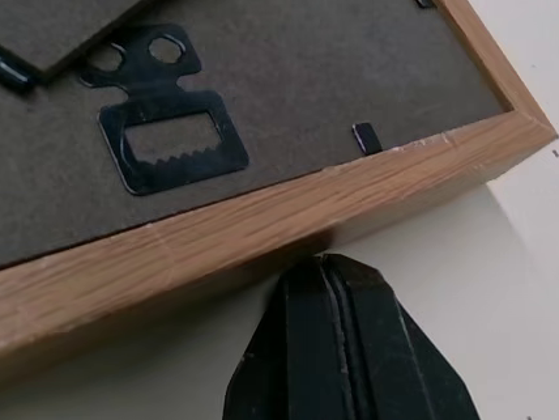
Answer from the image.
What is the distance between the camera and the spot at column 499, row 223 (m)? Reply in plain English.
The depth is 0.133m.
How far into the scene is the spot at column 176, row 152, counting from the camera (m)? Reply in plain English.
It's about 0.079m away.
depth from camera for the spot at column 56, row 398
Measure in m. Reply in plain English.
Somewhere near 0.078m.
What distance is the spot at column 273, row 113 from the camera at (m)? Reply in plain English.
About 0.091m from the camera.
